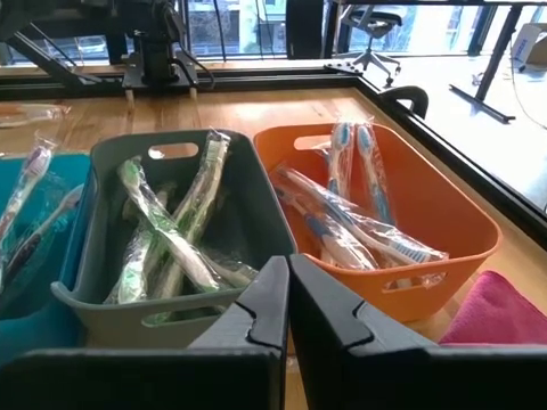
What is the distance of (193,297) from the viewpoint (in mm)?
192

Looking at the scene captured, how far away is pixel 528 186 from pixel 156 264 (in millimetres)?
2392

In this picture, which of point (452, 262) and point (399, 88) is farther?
point (399, 88)

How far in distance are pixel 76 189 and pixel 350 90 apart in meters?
0.547

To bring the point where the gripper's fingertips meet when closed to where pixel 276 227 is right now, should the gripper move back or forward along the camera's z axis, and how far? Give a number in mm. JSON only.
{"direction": "forward", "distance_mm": 150}

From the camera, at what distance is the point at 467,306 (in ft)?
0.945

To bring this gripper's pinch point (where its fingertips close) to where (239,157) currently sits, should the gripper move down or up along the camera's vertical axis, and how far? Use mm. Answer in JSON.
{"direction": "up", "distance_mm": 64}

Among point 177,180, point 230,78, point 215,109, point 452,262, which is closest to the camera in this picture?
point 452,262

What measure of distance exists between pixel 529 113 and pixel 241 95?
309.1 centimetres

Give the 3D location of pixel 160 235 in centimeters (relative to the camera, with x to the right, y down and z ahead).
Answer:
(-8.1, 2.1, 25.8)

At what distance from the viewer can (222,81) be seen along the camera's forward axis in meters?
0.674

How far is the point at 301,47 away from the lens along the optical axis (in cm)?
312.3

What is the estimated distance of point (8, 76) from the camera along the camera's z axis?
24.71 inches

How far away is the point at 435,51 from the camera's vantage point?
378.7cm

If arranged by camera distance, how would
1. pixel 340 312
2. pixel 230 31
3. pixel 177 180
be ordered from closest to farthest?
pixel 340 312, pixel 177 180, pixel 230 31

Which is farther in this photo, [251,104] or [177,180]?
[251,104]

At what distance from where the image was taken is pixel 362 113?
629mm

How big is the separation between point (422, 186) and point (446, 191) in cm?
2.6

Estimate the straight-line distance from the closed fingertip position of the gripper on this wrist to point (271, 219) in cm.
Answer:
16.5

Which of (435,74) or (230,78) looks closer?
(230,78)

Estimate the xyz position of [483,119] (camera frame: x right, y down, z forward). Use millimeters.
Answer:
(1616, -663, 2885)

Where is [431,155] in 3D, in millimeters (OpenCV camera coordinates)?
(215, -68, 511)

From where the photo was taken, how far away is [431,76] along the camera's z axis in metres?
3.510

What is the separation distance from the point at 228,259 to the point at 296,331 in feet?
0.614

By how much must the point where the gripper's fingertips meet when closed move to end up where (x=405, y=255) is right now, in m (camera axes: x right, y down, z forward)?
(0.082, 0.016, 0.140)

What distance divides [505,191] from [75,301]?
1.408 ft

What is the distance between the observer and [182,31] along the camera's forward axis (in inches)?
24.28
